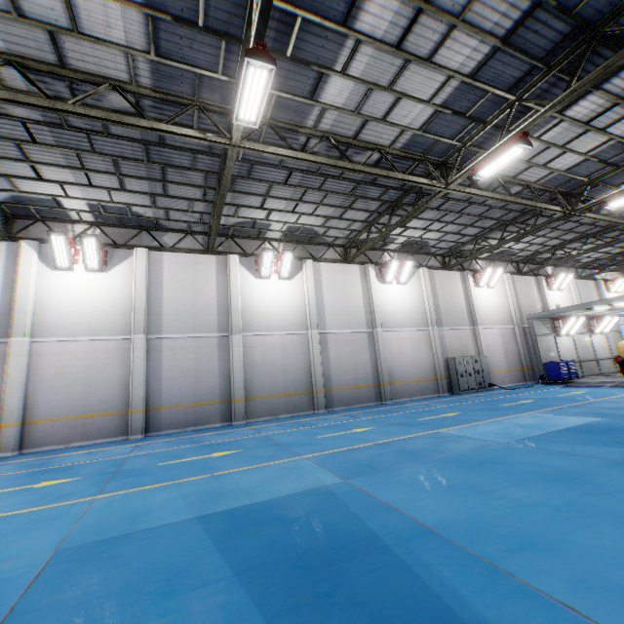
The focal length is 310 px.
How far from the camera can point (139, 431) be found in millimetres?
12336

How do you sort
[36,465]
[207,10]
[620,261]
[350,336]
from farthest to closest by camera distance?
[620,261], [350,336], [36,465], [207,10]

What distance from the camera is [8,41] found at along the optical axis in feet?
21.4

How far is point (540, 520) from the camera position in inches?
138

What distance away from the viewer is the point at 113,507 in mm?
5066

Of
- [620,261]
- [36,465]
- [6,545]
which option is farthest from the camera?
[620,261]

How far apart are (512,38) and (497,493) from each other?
383 inches

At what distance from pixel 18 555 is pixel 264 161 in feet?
35.8

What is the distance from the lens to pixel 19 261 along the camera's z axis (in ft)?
39.6

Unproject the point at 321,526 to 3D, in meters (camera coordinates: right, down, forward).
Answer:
(0.11, 2.62, 3.80)

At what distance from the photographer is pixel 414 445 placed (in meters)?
7.40

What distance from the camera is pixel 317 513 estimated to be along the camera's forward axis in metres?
4.19

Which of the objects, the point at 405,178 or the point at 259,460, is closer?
the point at 259,460

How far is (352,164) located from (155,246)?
385 inches

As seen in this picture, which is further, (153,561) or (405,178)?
(405,178)

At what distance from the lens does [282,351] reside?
15.5m

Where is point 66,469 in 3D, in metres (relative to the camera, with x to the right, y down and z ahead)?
(-6.32, 4.06, 8.05)

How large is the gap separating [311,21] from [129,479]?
413 inches

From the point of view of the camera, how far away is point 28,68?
22.7ft

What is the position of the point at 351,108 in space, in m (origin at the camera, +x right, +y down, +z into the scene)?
(1.13, -5.82, 8.94)

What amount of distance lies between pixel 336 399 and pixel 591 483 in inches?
478

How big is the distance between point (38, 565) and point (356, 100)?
36.2 ft

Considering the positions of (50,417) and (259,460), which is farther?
(50,417)
